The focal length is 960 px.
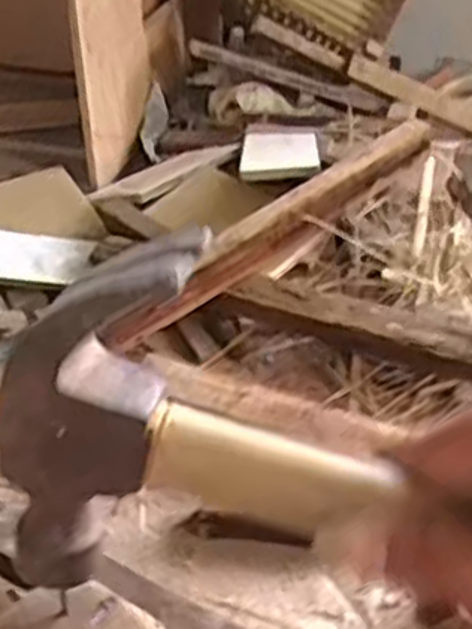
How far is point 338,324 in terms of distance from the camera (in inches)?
49.95

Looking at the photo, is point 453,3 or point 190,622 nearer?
point 190,622

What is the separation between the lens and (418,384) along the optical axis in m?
1.225

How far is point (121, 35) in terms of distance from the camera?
166.0cm

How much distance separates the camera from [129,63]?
169.1 centimetres

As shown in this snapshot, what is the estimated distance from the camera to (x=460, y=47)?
2.097m

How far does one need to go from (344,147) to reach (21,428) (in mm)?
1377

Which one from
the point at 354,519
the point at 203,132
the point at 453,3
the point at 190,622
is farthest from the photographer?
the point at 453,3

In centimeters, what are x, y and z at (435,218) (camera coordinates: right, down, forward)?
(28.9, -13.7, 141.3)

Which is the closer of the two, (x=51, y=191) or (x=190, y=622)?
(x=190, y=622)

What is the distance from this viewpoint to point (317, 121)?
1.678m

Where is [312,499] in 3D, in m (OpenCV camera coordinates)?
(0.023, 0.055, 0.280)

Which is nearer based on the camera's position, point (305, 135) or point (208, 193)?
point (208, 193)

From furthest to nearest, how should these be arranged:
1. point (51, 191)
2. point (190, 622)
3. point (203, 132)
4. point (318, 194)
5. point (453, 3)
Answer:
point (453, 3) > point (203, 132) > point (51, 191) > point (318, 194) > point (190, 622)

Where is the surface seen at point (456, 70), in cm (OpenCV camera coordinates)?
(41.9, -46.0, 188.0)

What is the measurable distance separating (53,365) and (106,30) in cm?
141.3

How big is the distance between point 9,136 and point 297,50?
1.812ft

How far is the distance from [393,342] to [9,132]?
93.3cm

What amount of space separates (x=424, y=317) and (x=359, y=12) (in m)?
0.761

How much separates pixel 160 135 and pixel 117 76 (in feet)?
0.428

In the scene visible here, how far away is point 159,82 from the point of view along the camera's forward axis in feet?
5.957

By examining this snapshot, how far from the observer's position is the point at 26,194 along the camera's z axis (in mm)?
1537

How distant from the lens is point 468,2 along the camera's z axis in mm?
2061
